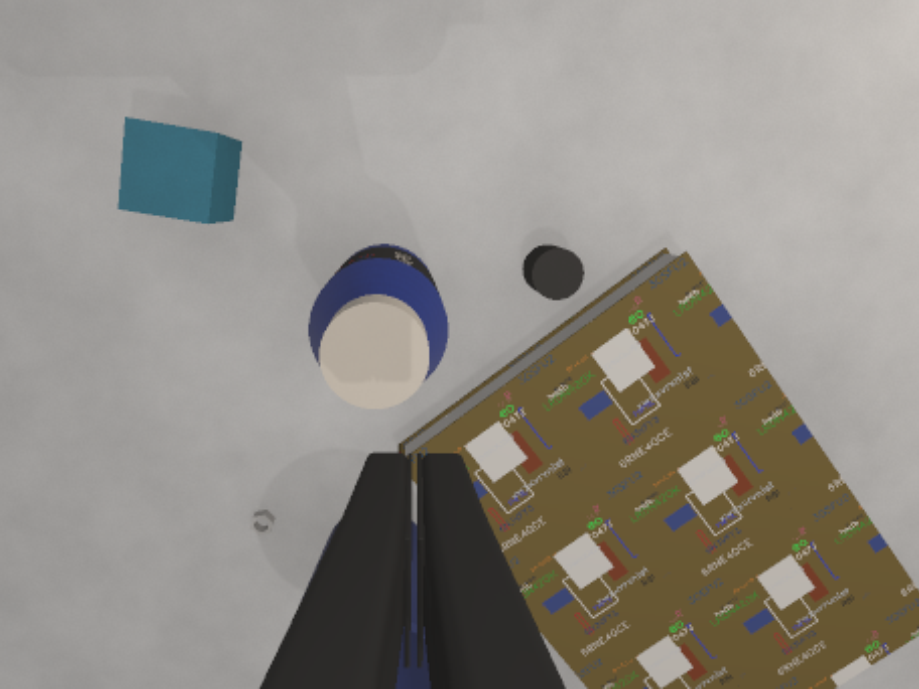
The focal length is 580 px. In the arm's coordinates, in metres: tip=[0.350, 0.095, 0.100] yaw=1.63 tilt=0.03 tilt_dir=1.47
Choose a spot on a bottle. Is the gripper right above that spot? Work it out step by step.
Bottle: at (377, 329)
Going straight down, the gripper lands at: (408, 385)
Offset right in the image ≈ -0.009 m
Offset up in the image ≈ 0.023 m
Image right, in the arm's axes = (cos(yaw), sin(yaw)) = (cos(1.63), sin(1.63)) = (-0.059, 0.998)
Image up, in the arm's axes = (-sin(yaw), cos(yaw)) = (-0.998, -0.059)
Move = offset right · image right + offset up · image up = -0.009 · (-0.059, 0.998) + 0.023 · (-0.998, -0.059) = (-0.022, -0.010) m
Goal = tip + move = (0.350, 0.095) + (-0.022, -0.010) = (0.328, 0.085) m
Length of the move = √((-0.022)² + (-0.010)²) = 0.024 m
Lined up (within 0.02 m)? 0.024 ≥ 0.02, so no
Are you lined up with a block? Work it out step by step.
Block: at (178, 172)
Going straight down, the gripper lands at: (408, 385)
Offset right in the image ≈ -0.084 m
Offset up in the image ≈ 0.067 m
Image right, in the arm's axes = (cos(yaw), sin(yaw)) = (cos(1.63), sin(1.63)) = (-0.059, 0.998)
Image up, in the arm's axes = (-sin(yaw), cos(yaw)) = (-0.998, -0.059)
Move = offset right · image right + offset up · image up = -0.084 · (-0.059, 0.998) + 0.067 · (-0.998, -0.059) = (-0.062, -0.088) m
Goal = tip + move = (0.350, 0.095) + (-0.062, -0.088) = (0.288, 0.007) m
Length of the move = √((-0.062)² + (-0.088)²) = 0.108 m
Lined up (within 0.02 m)? 0.108 ≥ 0.02, so no
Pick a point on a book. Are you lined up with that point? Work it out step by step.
Book: at (674, 502)
Going straight down, the gripper lands at: (408, 385)
Offset right in the image ≈ 0.118 m
Offset up in the image ≈ -0.074 m
Image right, in the arm's axes = (cos(yaw), sin(yaw)) = (cos(1.63), sin(1.63)) = (-0.059, 0.998)
Image up, in the arm's axes = (-sin(yaw), cos(yaw)) = (-0.998, -0.059)
Move = offset right · image right + offset up · image up = 0.118 · (-0.059, 0.998) + (-0.074) · (-0.998, -0.059) = (0.067, 0.122) m
Goal = tip + move = (0.350, 0.095) + (0.067, 0.122) = (0.417, 0.217) m
Length of the move = √(0.067² + 0.122²) = 0.139 m
Lined up (within 0.02 m)? 0.139 ≥ 0.02, so no
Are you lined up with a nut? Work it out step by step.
Nut: at (263, 516)
Going straight down, the gripper lands at: (408, 385)
Offset right in the image ≈ -0.066 m
Offset up in the image ≈ -0.087 m
Image right, in the arm's axes = (cos(yaw), sin(yaw)) = (cos(1.63), sin(1.63)) = (-0.059, 0.998)
Image up, in the arm's axes = (-sin(yaw), cos(yaw)) = (-0.998, -0.059)
Move = offset right · image right + offset up · image up = -0.066 · (-0.059, 0.998) + (-0.087) · (-0.998, -0.059) = (0.091, -0.061) m
Goal = tip + move = (0.350, 0.095) + (0.091, -0.061) = (0.441, 0.034) m
Length of the move = √(0.091² + (-0.061)²) = 0.110 m
Lined up (within 0.02 m)? 0.110 ≥ 0.02, so no
